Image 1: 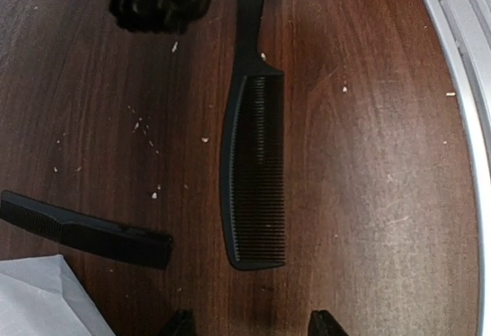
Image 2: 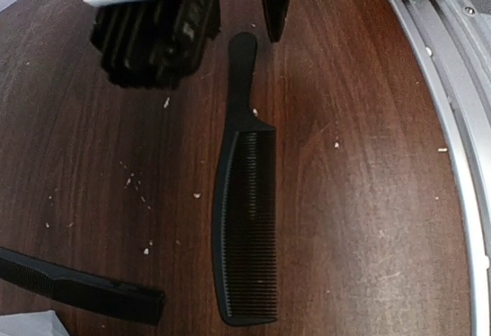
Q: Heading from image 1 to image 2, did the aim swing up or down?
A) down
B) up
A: B) up
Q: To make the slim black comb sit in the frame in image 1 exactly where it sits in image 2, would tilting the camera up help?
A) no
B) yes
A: B) yes
